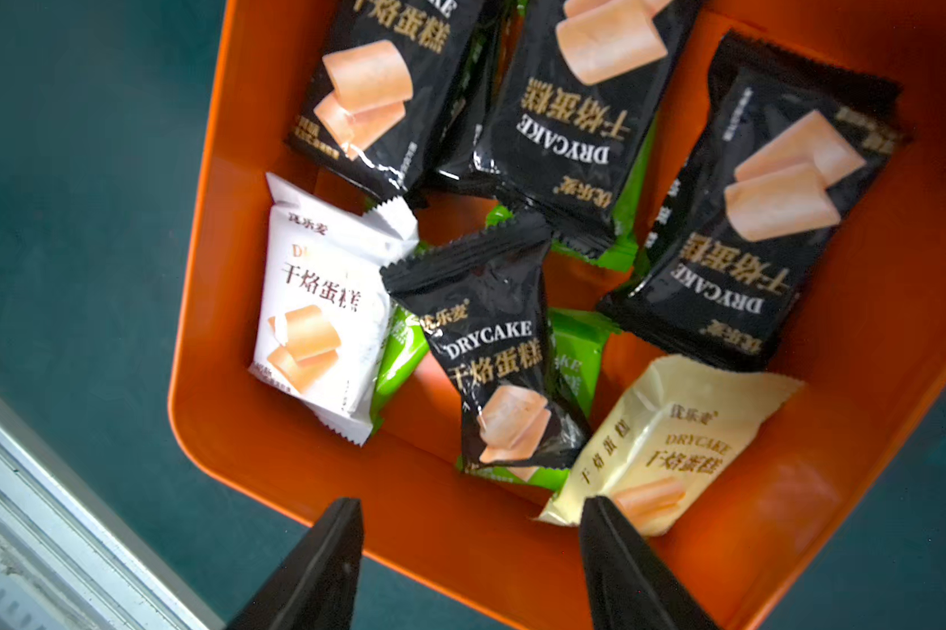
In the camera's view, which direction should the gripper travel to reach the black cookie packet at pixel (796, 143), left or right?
Right
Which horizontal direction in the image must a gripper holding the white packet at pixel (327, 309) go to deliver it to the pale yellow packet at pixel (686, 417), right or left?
Right
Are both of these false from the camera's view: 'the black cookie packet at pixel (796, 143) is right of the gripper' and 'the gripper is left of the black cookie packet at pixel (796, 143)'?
No
